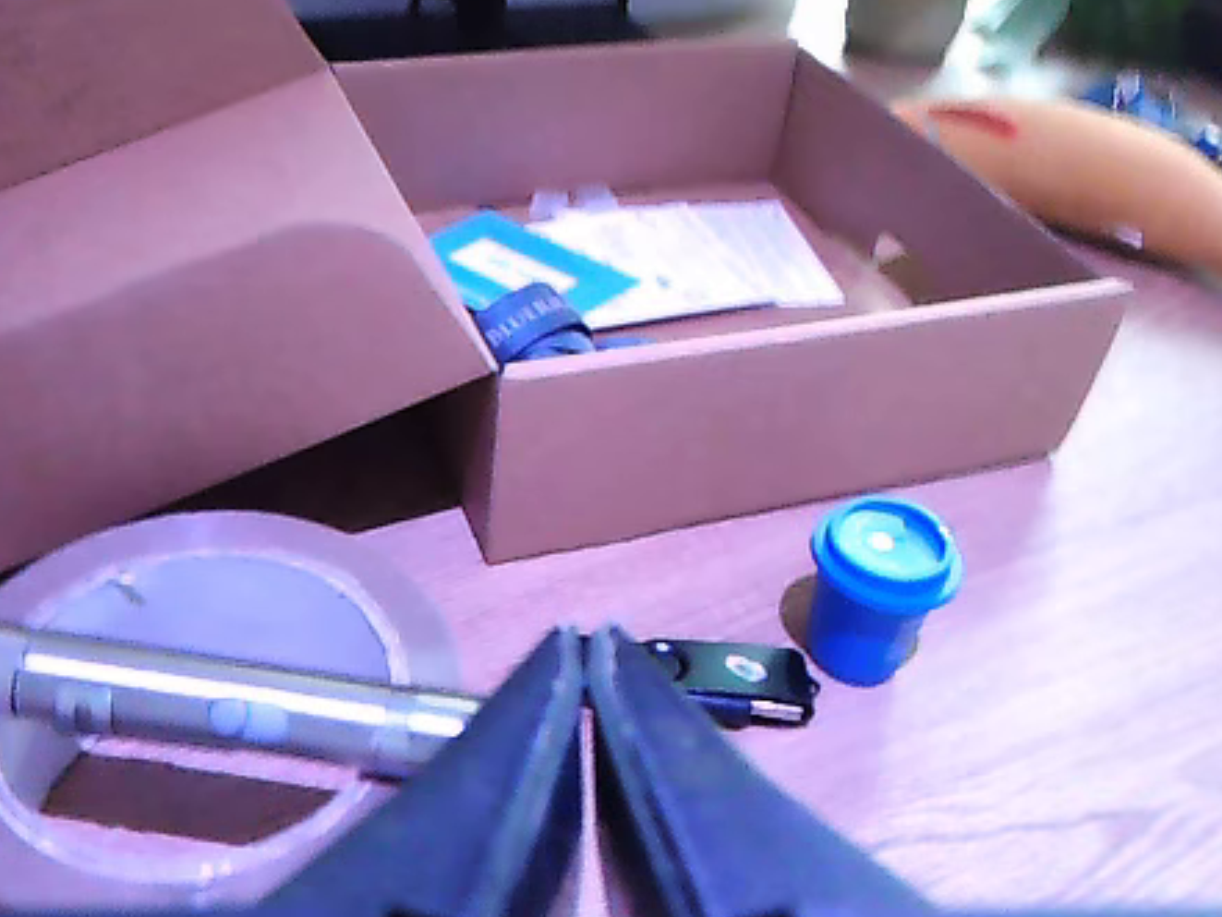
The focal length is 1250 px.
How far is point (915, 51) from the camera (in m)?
0.707
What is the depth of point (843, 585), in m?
0.310
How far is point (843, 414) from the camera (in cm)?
37.0
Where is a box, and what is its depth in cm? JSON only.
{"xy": [802, 392], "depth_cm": 35.7}
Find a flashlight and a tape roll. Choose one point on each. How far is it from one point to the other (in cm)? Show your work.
Flashlight: at (195, 699), depth: about 23.3 cm
Tape roll: at (206, 569), depth: about 28.4 cm
Offset in the image plane: about 2.1 cm
Depth offset = 28.4 - 23.3 = 5.1 cm
Straight-line distance = sqrt(offset in the image plane^2 + depth offset^2) = sqrt(2.1^2 + 5.1^2) = 5.5 cm
